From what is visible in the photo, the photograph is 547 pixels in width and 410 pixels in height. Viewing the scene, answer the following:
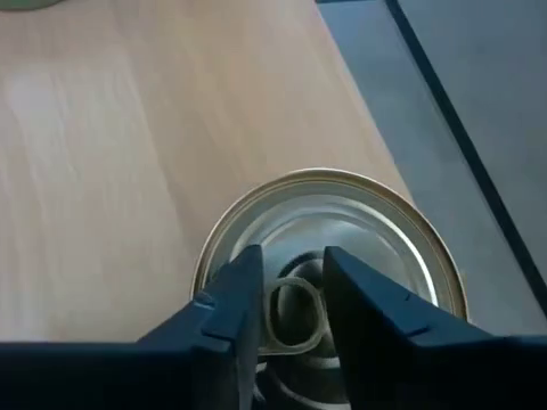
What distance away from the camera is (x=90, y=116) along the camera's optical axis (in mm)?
145

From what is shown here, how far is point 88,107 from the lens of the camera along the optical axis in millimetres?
146

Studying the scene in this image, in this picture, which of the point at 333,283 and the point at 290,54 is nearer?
the point at 333,283

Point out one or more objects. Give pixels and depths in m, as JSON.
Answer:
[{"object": "gold-topped can", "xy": [381, 234], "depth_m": 0.112}, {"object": "shelf", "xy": [107, 171], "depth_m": 0.138}]

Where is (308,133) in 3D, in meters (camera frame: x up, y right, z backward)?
(0.031, 0.015, -0.163)

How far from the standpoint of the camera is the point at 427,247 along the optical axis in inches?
4.36

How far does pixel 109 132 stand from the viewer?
144mm

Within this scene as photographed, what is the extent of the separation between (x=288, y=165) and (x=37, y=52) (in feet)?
0.377

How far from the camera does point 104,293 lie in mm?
124

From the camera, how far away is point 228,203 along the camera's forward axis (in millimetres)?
144

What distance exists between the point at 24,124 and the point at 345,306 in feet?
0.445

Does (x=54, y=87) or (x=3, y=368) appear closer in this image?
(x=3, y=368)

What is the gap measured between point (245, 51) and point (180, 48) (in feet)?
0.097

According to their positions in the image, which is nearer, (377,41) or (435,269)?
(435,269)

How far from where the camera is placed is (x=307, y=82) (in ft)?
0.566

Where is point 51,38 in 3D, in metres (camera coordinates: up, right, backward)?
(0.071, -0.094, -0.154)

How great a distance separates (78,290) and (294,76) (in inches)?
4.98

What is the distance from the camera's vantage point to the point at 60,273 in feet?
0.404
